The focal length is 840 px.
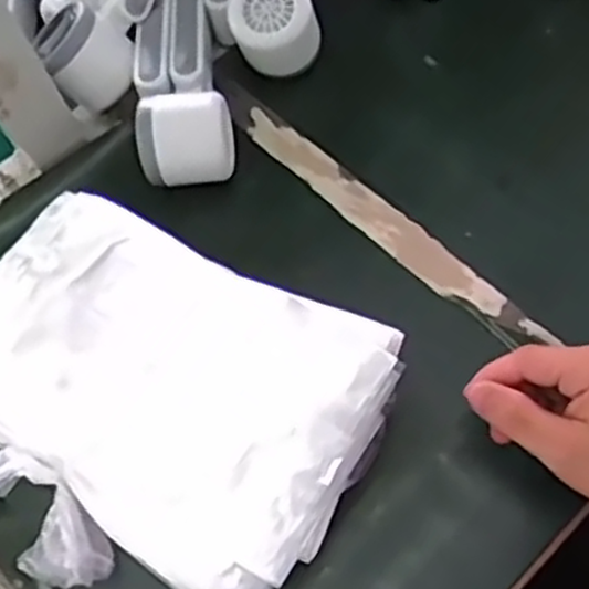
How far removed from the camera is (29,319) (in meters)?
0.485

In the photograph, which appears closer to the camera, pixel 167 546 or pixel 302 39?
pixel 167 546

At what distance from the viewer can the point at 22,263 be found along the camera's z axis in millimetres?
505

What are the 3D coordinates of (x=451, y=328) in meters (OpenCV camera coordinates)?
(0.097, 0.021, 0.514)

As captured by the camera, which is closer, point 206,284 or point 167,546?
point 167,546

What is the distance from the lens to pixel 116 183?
0.580 meters

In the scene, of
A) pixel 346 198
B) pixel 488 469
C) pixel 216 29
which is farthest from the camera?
pixel 216 29

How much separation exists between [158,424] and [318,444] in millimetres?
85

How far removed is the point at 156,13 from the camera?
609mm

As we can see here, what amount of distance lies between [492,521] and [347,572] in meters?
0.084

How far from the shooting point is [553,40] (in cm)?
60.8

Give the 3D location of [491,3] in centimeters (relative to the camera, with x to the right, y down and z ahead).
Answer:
(14.8, -21.9, 62.3)

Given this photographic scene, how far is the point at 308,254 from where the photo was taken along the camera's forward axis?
1.822 feet

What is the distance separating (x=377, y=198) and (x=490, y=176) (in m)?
0.089

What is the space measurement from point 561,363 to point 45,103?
0.365m

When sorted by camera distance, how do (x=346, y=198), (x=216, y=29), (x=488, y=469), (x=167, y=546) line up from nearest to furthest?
(x=167, y=546)
(x=488, y=469)
(x=346, y=198)
(x=216, y=29)

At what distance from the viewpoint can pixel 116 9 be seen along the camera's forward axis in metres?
0.592

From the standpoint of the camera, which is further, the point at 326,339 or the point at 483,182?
the point at 483,182

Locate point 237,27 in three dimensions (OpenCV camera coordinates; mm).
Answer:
(-38, -182, 582)

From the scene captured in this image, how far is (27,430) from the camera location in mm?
457

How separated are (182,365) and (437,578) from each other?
17.7 centimetres

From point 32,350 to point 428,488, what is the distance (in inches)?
9.07

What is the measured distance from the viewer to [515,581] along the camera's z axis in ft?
1.425
